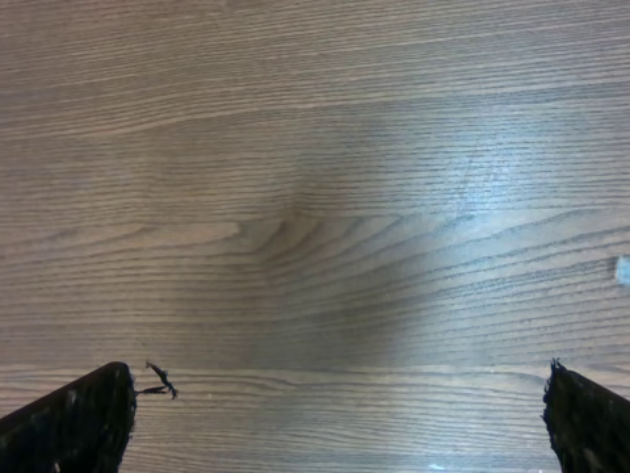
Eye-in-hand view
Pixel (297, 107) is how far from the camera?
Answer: Its depth is about 34.4 cm.
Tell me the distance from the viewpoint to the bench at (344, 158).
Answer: That's 33.8 cm.
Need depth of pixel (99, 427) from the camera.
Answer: Roughly 8.5 cm.
